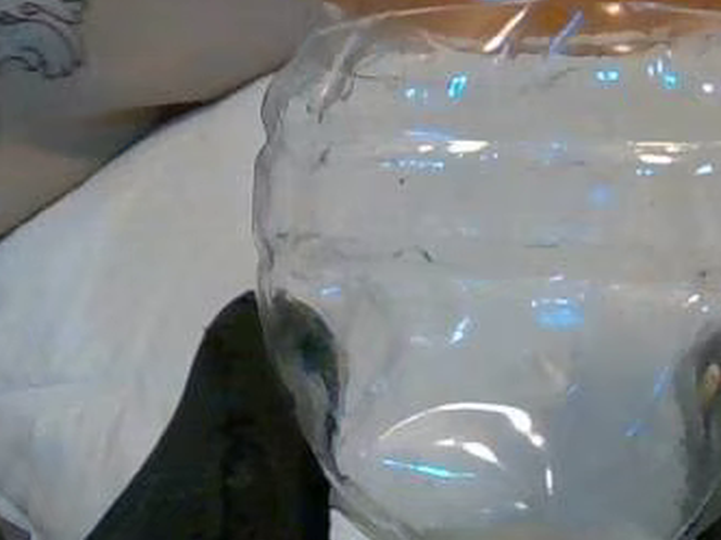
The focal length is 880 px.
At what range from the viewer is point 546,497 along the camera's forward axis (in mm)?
71

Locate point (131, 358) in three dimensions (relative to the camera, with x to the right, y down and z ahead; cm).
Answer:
(-8.5, 3.3, 33.9)

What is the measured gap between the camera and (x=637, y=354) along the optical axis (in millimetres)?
71

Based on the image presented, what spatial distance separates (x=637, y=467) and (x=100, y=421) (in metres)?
0.286

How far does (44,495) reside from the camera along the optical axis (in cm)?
33.1

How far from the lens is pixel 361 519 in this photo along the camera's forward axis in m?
0.076

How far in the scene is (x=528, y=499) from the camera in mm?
71

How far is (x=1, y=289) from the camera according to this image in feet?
1.230

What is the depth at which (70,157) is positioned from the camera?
39.5 cm

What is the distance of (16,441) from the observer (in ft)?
1.114

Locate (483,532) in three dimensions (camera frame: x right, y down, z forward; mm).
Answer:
(10, 22, 72)

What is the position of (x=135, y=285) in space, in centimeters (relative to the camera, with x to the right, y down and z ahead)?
(-8.9, 0.6, 36.2)

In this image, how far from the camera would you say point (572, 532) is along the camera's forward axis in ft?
0.235

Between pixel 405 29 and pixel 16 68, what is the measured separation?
1.072 feet
